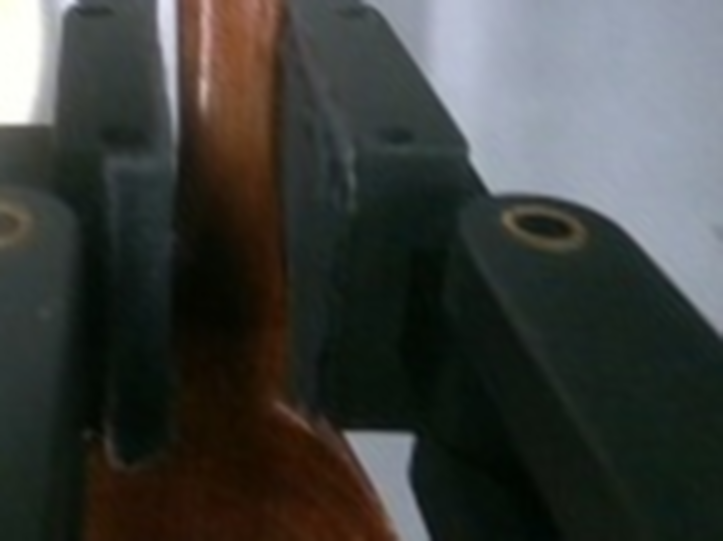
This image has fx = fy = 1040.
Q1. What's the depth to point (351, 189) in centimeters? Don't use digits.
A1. Nine centimetres.

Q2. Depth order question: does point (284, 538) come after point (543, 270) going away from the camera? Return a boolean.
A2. True

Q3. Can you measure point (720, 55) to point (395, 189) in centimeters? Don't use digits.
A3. Thirteen centimetres.

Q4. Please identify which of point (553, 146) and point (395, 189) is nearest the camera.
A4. Point (395, 189).

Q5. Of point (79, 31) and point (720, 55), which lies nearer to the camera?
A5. Point (79, 31).

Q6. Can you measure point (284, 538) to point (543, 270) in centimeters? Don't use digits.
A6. Four centimetres.

